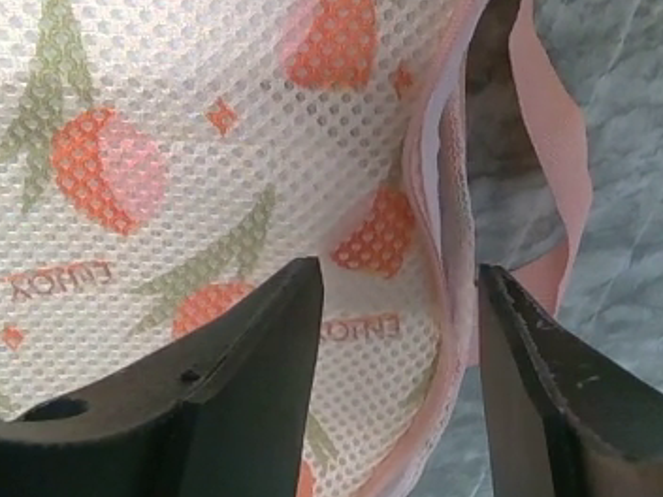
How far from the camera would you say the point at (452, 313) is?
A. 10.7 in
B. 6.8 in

B

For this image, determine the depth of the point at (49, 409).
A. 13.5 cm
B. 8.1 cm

B

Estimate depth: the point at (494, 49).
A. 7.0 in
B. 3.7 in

A

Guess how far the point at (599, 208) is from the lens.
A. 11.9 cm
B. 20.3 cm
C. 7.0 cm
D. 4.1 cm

B

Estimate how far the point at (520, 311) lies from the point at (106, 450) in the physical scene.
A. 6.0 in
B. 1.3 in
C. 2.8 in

C

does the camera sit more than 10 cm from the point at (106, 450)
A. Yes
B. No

B

